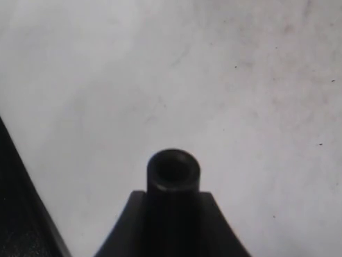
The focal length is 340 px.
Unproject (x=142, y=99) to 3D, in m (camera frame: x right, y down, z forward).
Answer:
(-0.021, -0.022, 0.258)

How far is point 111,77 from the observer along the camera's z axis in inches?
10.46

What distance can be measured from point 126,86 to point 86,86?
3.3 centimetres

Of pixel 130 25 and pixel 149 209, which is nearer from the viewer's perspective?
pixel 149 209

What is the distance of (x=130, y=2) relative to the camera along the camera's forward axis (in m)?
0.27

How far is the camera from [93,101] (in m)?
0.27

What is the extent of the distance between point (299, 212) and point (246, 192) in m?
0.04

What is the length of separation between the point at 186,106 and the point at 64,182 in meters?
0.11

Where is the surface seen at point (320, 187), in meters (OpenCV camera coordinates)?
(0.095, 0.037, 0.219)

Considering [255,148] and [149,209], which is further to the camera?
[255,148]

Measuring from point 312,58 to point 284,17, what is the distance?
36mm

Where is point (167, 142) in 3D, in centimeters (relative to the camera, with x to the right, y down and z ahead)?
(-0.2, 1.0, 24.8)

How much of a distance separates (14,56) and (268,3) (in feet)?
0.69

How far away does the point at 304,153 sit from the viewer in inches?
8.95

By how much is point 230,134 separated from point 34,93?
6.30 inches

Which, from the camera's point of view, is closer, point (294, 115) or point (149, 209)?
point (149, 209)

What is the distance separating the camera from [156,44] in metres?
0.26

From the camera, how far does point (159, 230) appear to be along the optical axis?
10.0cm

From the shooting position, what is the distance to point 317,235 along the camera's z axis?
0.22 metres

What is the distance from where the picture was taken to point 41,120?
27.4 cm

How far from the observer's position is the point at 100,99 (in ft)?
0.87
